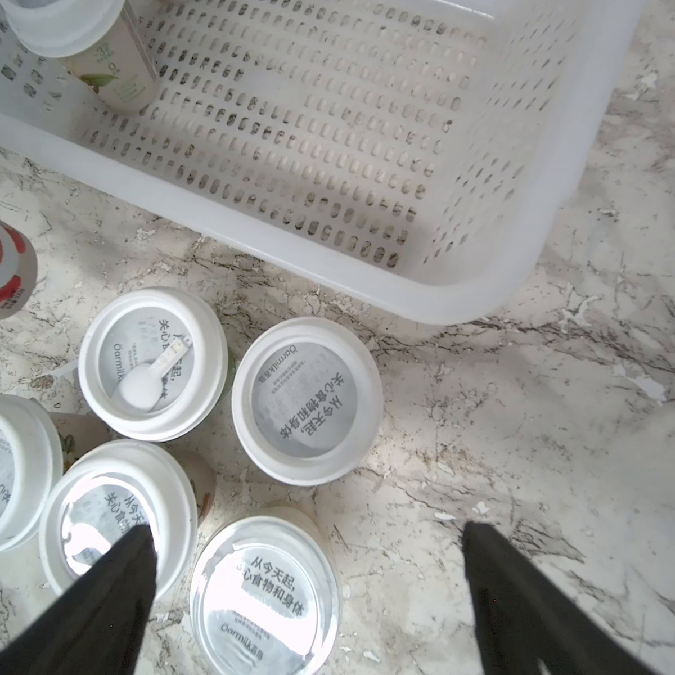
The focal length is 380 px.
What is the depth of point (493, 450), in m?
0.228
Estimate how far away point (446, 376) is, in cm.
23.7
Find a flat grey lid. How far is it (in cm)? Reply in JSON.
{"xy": [265, 597], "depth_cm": 17.4}
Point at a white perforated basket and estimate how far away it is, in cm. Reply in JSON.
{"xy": [342, 269], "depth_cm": 14.7}
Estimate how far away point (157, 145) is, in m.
0.275
